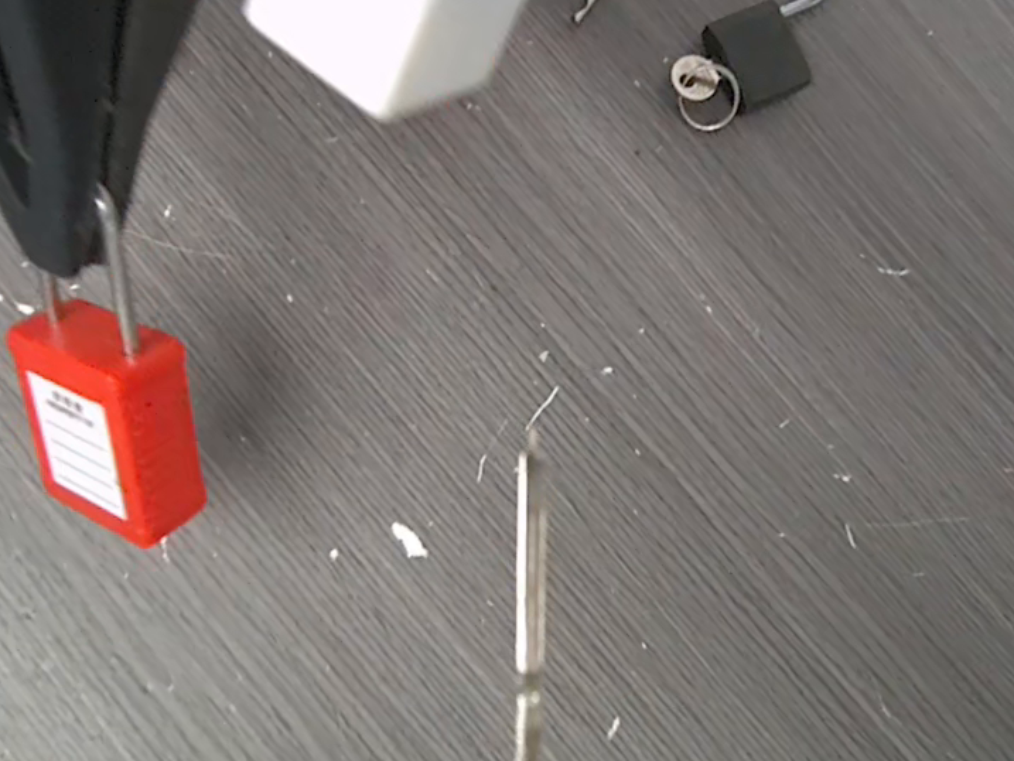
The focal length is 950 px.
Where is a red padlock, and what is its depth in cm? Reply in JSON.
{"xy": [109, 401], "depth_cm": 20.9}
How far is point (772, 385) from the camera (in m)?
0.322
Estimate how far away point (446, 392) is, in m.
0.301
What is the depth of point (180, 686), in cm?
27.1
